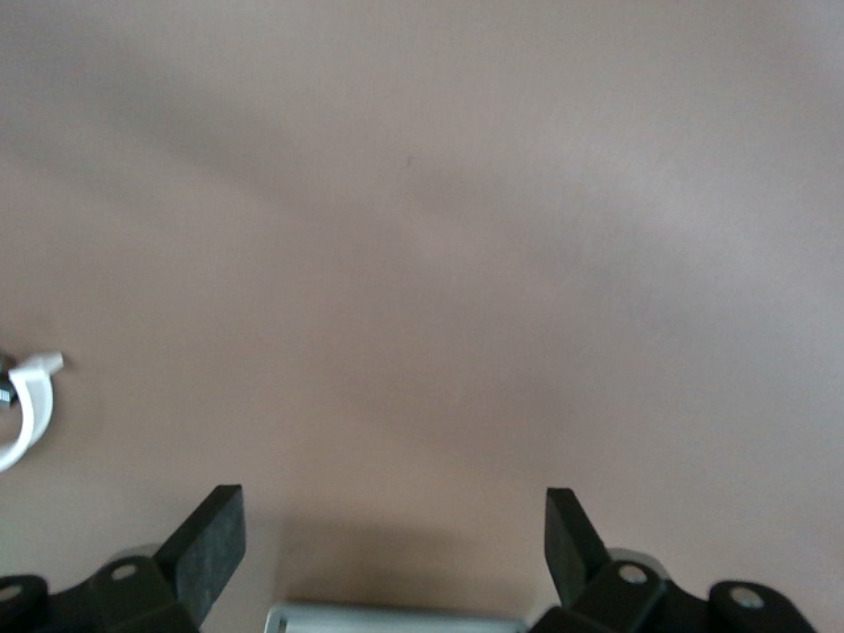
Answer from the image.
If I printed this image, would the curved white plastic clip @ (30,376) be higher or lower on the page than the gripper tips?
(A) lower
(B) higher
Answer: (B)
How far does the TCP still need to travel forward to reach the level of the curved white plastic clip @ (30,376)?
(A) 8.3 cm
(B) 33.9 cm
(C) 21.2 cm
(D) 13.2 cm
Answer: (C)
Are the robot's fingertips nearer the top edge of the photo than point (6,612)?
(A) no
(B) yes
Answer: (B)
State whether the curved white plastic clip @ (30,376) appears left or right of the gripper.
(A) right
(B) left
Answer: (B)
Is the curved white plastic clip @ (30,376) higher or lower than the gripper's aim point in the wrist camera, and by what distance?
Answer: 0.3 cm up.
